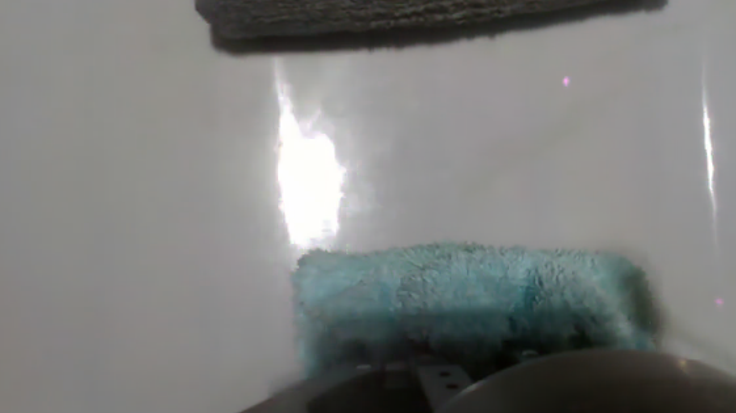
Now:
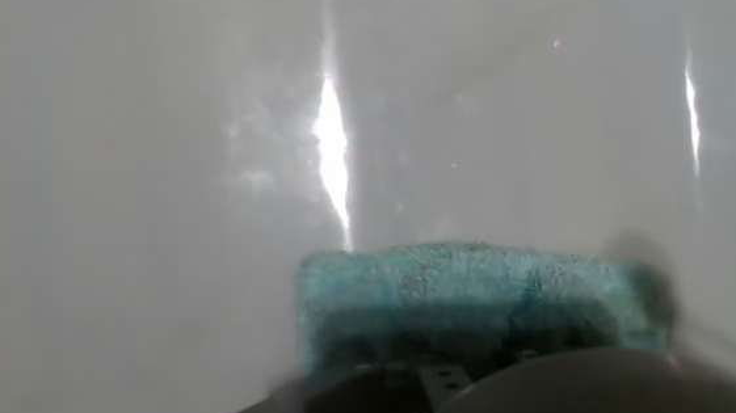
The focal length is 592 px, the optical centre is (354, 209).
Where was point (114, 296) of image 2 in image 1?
[163, 362]
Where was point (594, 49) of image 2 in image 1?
[628, 137]
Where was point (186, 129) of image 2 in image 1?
[238, 202]
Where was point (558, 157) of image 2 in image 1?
[591, 240]
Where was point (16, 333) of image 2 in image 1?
[68, 395]
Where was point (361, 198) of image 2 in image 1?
hidden
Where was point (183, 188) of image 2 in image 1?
[232, 259]
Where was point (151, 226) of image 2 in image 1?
[201, 295]
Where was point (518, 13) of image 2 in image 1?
[556, 101]
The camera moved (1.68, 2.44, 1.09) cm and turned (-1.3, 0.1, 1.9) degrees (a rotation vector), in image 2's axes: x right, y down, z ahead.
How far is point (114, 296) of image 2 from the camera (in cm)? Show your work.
In image 1: (163, 362)
Lens distortion: small
With the camera's turn undone = (163, 362) rotated by (1.3, -0.1, -1.9) degrees = (168, 354)
Disparity in y = 354 - 296 = 58 px
Pixels from centre = 354 - 209 = 145 px
Depth = (focal length * move down - pixels from centre * move ahead) / disparity = (592 * 2.44 - 145 * 1.09) / 58 = (1444.48 - 158.05) / 58 = 1286.43 / 58 = 22.2 cm
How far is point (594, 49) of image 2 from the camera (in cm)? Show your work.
In image 1: (628, 137)
Lens distortion: small
With the camera's turn undone = (628, 137) rotated by (1.3, -0.1, -1.9) degrees = (625, 114)
Disparity in y = 114 - 49 = 65 px
Pixels from centre = 114 - 209 = -95 px
Depth = (focal length * move down - pixels from centre * move ahead) / disparity = (592 * 2.44 - (-95) * 1.09) / 65 = (1444.48 - (-103.55)) / 65 = 1548.03 / 65 = 23.8 cm
